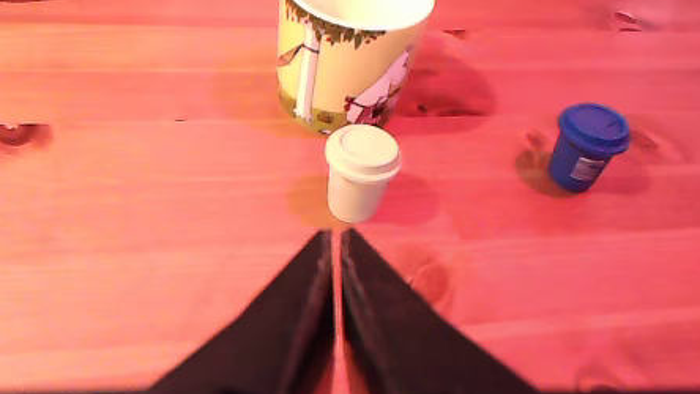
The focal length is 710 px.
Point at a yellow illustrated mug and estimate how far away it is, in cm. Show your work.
Pixel: (355, 5)
Endpoints: (278, 36), (415, 44)
Span in pixels = √((415 - 278)² + (44 - 36)²) = 137 px
Actual span ≈ 7.4 cm
Depth = focal length × actual span / span in pixels = 710 × 7.4 / 137 = 38.4 cm
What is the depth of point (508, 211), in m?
0.369
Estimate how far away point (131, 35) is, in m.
0.427
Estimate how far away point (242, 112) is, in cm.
39.3
